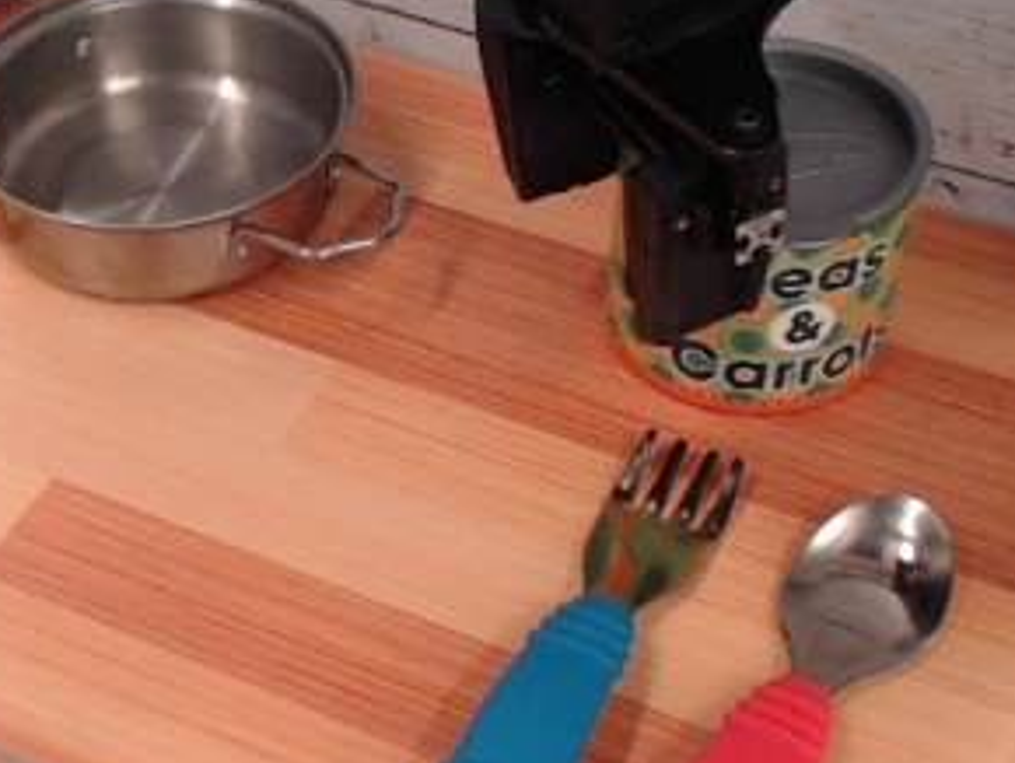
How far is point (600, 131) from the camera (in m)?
0.474
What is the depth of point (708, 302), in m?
0.436
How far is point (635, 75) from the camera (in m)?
0.399
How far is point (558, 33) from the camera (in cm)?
41.3
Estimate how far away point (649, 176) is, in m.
0.402
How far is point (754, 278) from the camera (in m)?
0.433
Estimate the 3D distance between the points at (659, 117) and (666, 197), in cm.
2.6
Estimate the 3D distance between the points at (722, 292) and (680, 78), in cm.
5.6
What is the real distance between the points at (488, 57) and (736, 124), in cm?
8.5
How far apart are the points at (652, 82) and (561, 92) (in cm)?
6.6
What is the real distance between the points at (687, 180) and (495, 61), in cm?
7.0
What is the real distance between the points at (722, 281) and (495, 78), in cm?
6.8
